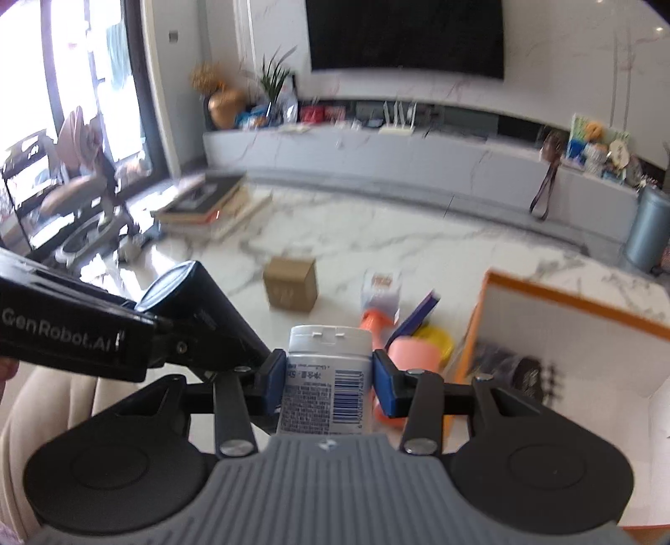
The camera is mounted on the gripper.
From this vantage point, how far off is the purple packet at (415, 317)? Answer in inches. 13.9
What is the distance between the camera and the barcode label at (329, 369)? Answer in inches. 4.7
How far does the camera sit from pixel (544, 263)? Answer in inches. 18.2
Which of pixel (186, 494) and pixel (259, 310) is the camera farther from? pixel (259, 310)
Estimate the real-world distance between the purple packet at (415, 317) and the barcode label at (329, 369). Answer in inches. 9.9
